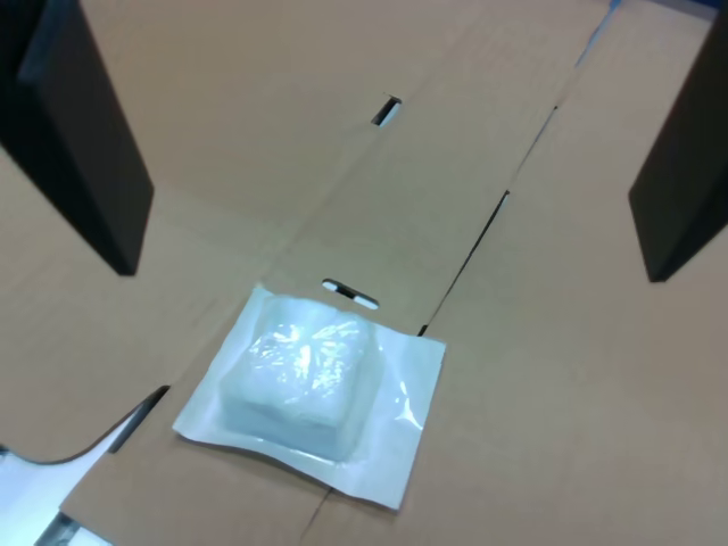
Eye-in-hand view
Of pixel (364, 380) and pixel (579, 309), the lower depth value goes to pixel (364, 380).
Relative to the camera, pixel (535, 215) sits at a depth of 35.3cm.
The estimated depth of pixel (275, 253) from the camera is 32.3cm.
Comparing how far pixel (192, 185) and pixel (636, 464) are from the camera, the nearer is pixel (636, 464).
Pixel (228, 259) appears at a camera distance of 31.8cm.
